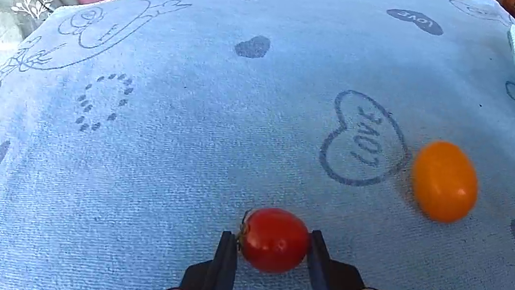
Q: Viewing this photo on a small screen that starts at the top and scrolls down, which of the red tomato @ (x=273, y=238) or the orange fruit @ (x=444, y=174) comes into view first?
A: the orange fruit
Q: Is a small leftward camera yaw a good way to centre the blue towel @ (x=100, y=165)?
A: yes
Q: Sweeping your gaze from the left side of the picture, which of the red tomato @ (x=273, y=238) or the orange fruit @ (x=444, y=174) would you notice later?
A: the orange fruit
Q: If x increases rightward in the image, is the image x of the red tomato @ (x=273, y=238) minus the image x of the orange fruit @ (x=444, y=174) negative or positive?
A: negative
Q: In top-left-origin pixel coordinates, is the y of the red tomato @ (x=273, y=238) minus the y of the orange fruit @ (x=444, y=174) negative or positive?
A: positive
